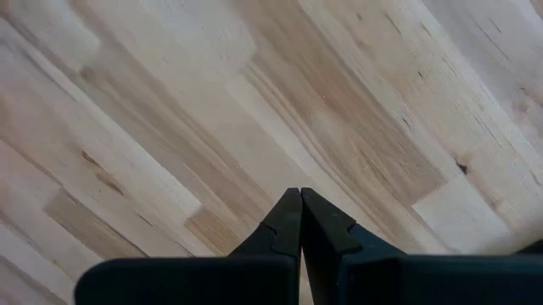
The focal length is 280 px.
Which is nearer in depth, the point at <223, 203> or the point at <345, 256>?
The point at <345, 256>

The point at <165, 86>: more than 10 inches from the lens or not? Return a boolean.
False

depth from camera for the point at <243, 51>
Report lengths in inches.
7.7 inches

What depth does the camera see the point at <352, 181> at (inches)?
8.7 inches

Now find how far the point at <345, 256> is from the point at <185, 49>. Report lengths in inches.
7.5 inches

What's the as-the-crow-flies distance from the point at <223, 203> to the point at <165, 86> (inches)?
4.2 inches

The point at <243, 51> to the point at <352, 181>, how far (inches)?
5.1 inches

